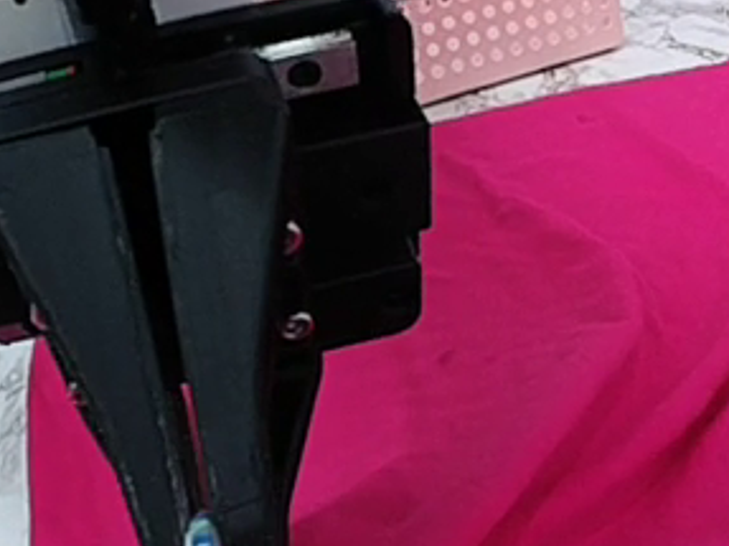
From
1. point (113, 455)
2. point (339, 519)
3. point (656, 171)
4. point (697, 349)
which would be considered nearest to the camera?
point (113, 455)

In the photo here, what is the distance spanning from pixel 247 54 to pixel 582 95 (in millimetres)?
449

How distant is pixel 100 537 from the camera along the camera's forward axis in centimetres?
29.6

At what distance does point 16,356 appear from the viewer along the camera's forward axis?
42.3cm

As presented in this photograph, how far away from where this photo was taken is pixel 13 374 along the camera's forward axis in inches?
16.10

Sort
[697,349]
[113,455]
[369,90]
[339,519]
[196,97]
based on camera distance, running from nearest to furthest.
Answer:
1. [113,455]
2. [196,97]
3. [369,90]
4. [339,519]
5. [697,349]

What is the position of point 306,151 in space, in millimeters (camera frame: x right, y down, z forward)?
(-10, -21, 147)

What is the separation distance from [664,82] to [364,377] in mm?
315

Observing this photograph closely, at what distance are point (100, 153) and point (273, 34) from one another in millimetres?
41

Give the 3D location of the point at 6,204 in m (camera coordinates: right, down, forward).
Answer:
(-0.051, -0.010, 0.116)

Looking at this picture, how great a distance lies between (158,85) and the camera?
0.426 feet

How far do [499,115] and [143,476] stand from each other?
474 mm

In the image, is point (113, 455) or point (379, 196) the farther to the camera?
point (379, 196)

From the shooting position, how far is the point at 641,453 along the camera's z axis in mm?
279

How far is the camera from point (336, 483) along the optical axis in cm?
30.1

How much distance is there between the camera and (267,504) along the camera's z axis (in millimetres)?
102

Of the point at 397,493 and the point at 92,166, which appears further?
the point at 397,493

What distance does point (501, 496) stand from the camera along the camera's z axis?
280 mm

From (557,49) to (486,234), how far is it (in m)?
0.23

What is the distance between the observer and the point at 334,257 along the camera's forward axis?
16.1 centimetres

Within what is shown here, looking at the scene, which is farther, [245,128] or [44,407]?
[44,407]

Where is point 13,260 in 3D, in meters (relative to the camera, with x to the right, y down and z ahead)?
(-0.049, -0.002, 0.114)

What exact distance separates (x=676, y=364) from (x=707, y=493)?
65 millimetres
